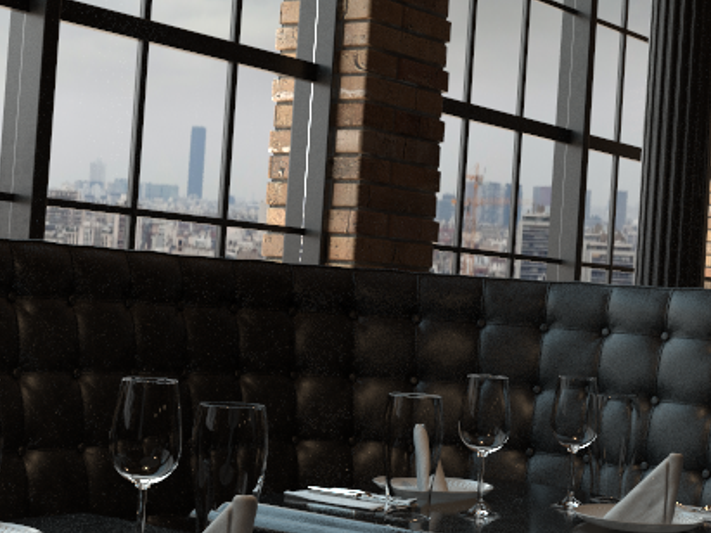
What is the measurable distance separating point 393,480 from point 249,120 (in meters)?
2.55

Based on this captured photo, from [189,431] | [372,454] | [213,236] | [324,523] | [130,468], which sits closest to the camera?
[130,468]

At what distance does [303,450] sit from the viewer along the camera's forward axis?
4.11 metres

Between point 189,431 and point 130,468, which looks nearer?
point 130,468

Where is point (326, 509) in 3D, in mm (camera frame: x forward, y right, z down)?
(2647, -50, 418)

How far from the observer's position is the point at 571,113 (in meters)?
6.53

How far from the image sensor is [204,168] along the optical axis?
481 cm

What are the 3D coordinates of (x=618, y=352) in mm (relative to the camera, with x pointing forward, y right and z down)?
(4101, 709, 231)

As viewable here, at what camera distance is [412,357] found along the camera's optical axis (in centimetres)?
425

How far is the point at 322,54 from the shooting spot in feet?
17.0

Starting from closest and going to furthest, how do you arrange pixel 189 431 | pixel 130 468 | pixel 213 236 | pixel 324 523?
pixel 130 468
pixel 324 523
pixel 189 431
pixel 213 236

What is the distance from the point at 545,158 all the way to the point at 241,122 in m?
1.89

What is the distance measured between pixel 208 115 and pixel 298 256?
0.63 metres

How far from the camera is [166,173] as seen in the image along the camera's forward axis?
4.68m

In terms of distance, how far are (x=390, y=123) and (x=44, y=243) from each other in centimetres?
185

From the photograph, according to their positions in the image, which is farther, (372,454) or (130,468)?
(372,454)

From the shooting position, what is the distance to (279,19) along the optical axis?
5051 mm

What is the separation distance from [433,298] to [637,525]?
1.78 meters

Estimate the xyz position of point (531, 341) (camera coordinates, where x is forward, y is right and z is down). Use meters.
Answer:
(4.23, 0.49, 0.21)

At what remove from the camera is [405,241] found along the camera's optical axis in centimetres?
533

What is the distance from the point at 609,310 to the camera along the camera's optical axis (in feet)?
13.6

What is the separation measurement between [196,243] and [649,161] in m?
1.42

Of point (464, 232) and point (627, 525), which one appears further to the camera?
point (464, 232)
